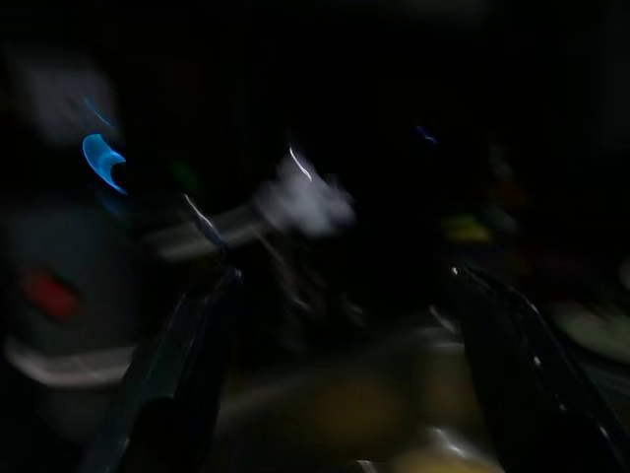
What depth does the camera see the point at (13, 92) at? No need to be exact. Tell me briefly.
Close to 442 mm.
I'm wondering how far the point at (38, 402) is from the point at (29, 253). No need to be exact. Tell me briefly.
About 160 mm apart.
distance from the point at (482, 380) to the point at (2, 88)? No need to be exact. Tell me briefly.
Approximately 555 mm.
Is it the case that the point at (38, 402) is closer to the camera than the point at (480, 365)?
No.
